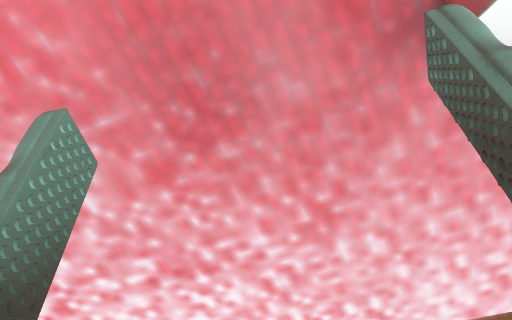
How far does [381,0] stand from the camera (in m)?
0.180

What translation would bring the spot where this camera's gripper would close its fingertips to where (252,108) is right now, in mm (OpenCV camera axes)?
(1, -2, 61)

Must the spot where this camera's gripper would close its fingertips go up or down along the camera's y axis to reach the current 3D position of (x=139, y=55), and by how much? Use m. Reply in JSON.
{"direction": "up", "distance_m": 0.021}

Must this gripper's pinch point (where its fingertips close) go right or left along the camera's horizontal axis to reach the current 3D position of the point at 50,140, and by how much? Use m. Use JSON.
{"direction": "left", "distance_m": 0.053}

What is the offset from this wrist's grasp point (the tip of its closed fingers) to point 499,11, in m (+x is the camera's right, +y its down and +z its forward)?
(0.077, -0.026, 0.004)

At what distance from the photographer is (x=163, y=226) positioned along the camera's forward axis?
0.245m

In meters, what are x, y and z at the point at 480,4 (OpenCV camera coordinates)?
(0.069, -0.048, 0.152)

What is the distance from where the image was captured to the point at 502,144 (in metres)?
0.097

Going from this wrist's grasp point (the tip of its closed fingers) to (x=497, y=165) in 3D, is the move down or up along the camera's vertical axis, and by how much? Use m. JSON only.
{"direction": "down", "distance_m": 0.020}

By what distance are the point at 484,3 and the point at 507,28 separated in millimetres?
11

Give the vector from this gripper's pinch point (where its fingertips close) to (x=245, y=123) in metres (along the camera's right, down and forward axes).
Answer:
(-0.002, 0.004, 0.066)

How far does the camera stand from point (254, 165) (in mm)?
224

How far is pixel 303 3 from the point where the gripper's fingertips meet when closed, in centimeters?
5.6

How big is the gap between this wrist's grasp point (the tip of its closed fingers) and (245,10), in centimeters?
5.1

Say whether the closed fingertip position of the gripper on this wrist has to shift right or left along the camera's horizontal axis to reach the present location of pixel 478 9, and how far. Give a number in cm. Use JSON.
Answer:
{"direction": "right", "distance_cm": 7.1}

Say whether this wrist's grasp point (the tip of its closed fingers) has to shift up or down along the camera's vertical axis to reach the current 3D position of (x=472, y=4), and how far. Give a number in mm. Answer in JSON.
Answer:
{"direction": "up", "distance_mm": 30}

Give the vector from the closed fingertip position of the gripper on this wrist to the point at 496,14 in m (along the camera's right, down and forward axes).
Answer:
(0.076, -0.025, 0.005)

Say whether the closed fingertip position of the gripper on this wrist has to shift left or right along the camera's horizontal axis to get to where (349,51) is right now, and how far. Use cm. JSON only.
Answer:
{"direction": "right", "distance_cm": 3.9}
